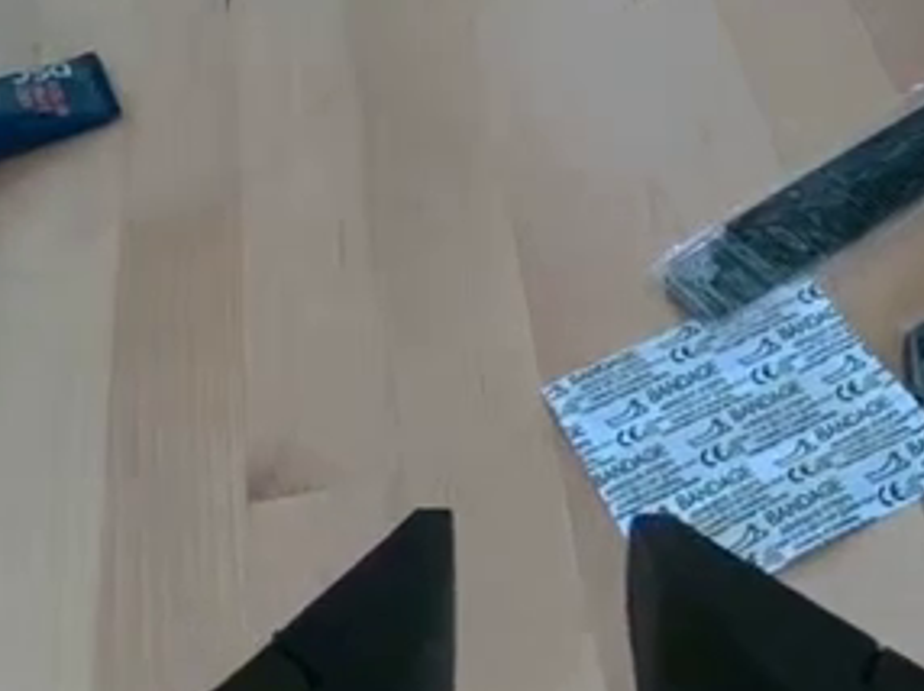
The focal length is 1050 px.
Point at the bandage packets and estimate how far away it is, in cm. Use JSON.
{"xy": [751, 427], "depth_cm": 30.1}
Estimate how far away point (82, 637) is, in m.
0.30
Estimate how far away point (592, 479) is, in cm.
30.1
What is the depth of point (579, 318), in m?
0.33
